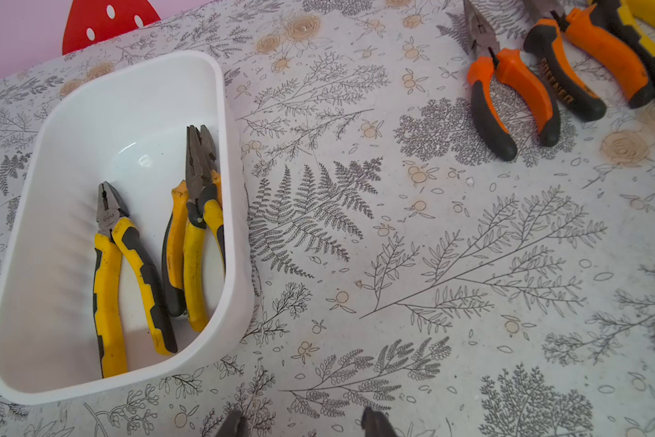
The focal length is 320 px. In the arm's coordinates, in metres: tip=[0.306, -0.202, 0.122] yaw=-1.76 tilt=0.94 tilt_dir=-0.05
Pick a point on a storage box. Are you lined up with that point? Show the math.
Storage box: at (32, 241)
Where the gripper would land if lowered vertically: (349, 414)
Offset right in the image: about -0.219 m
Offset up in the image: about 0.106 m
Image right, in the arm's axes = (cos(yaw), sin(yaw)) = (cos(-1.76), sin(-1.76)) = (-0.188, -0.982)
Image up, in the arm's axes = (-sin(yaw), cos(yaw)) = (0.982, -0.188)
Move = offset right * image right + offset up * image up = -0.219 * (-0.188, -0.982) + 0.106 * (0.982, -0.188) = (0.145, 0.195) m
New position = tip + move = (0.306, -0.202) + (0.145, 0.195) = (0.451, -0.007) m
Length of the move = sqrt(0.145^2 + 0.195^2) = 0.243 m
Lined up (within 0.02 m)? 0.243 >= 0.02, so no
